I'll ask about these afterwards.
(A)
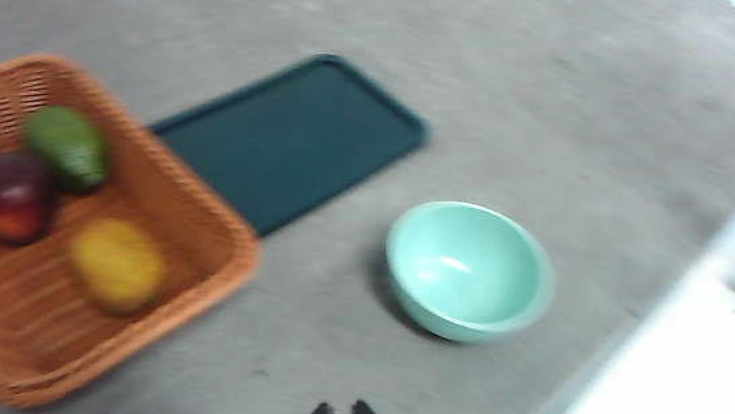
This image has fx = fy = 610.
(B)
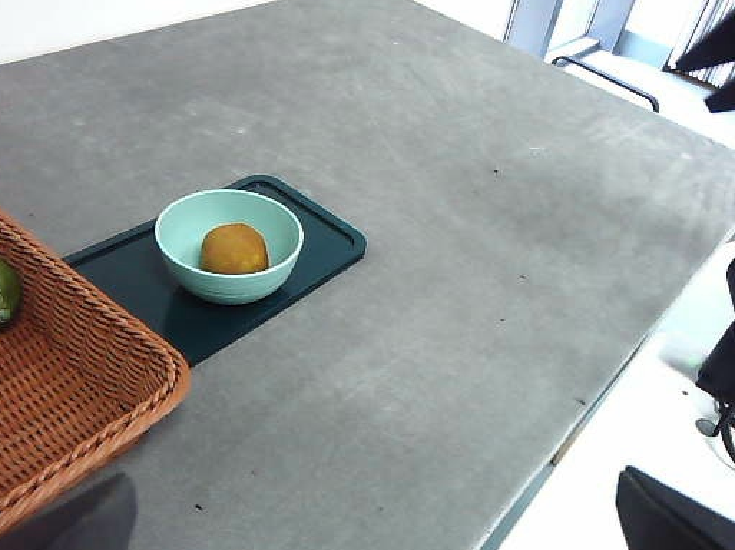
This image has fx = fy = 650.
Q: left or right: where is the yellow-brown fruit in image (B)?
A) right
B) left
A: B
